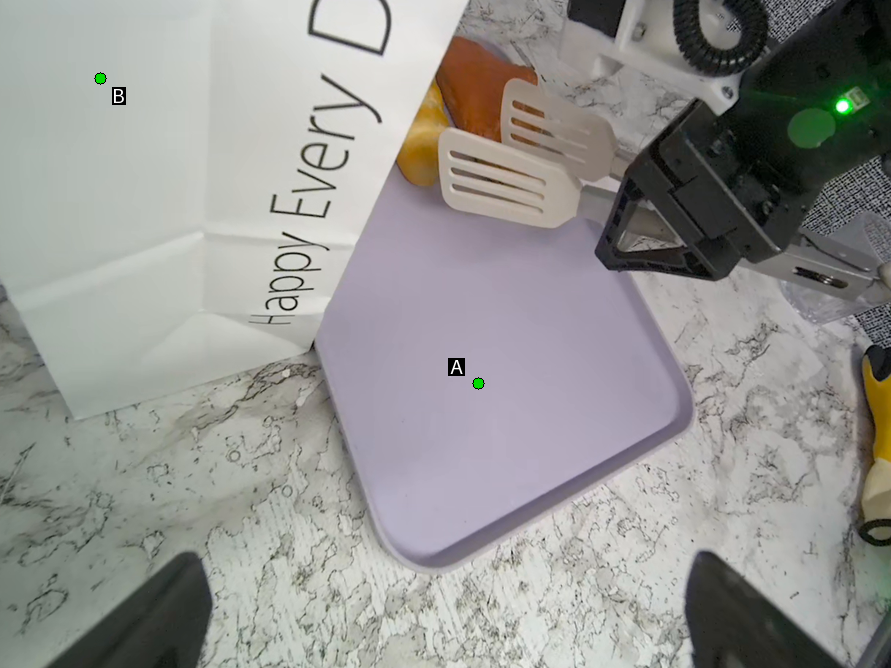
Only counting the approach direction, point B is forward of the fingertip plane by 0.049 meters.
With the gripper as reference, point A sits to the right.
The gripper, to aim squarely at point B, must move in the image up.
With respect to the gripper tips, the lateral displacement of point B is 0.069 meters to the left.
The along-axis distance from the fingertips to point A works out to 0.197 meters.
